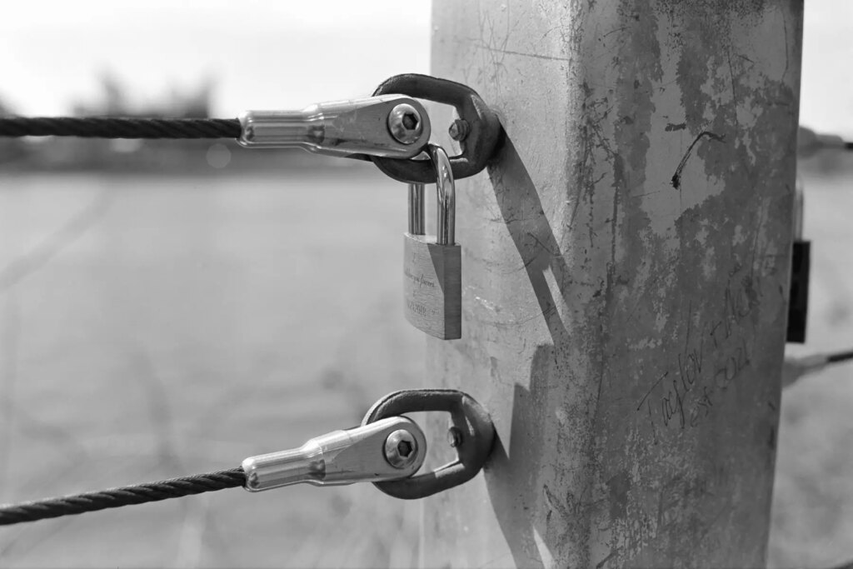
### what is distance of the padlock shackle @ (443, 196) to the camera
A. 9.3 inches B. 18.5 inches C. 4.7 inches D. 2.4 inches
B

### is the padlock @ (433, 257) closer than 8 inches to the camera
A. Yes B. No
B

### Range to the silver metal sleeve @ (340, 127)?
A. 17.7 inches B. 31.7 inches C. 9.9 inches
A

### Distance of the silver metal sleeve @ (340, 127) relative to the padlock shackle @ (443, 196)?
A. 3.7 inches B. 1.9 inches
B

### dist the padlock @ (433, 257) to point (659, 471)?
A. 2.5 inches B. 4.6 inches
B

